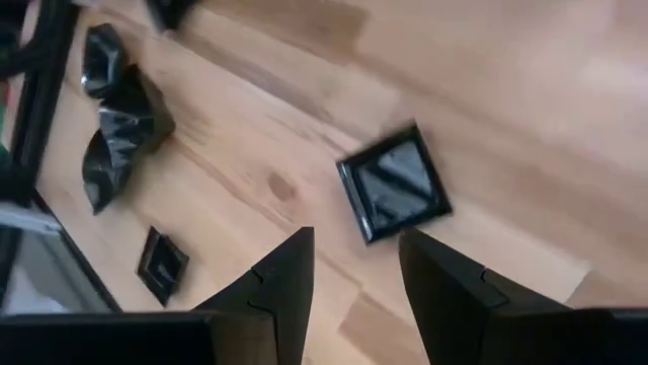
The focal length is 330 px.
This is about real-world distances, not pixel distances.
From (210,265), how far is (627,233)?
0.32m

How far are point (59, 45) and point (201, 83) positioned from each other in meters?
0.31

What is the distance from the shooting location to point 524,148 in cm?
18.9

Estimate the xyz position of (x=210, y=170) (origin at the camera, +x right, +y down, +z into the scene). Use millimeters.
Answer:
(-118, -11, 321)

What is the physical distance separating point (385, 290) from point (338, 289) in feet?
0.12

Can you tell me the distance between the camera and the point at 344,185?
23.3cm

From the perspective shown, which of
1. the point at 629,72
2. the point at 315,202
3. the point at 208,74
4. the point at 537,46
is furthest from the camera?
the point at 208,74

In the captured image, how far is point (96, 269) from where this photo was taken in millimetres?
430

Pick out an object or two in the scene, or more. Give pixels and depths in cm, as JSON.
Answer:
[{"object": "small square plate", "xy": [395, 193], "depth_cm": 21.8}]

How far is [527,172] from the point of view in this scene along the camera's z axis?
0.617 feet

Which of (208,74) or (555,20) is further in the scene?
(208,74)

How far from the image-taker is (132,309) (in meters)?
0.39

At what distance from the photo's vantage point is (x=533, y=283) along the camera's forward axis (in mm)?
186

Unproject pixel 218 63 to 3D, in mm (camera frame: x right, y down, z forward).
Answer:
(-109, -115, 317)

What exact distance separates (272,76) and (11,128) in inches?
22.71

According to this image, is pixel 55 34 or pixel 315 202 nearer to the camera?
pixel 315 202

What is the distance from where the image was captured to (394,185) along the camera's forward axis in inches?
8.60

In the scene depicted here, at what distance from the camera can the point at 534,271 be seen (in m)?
0.19
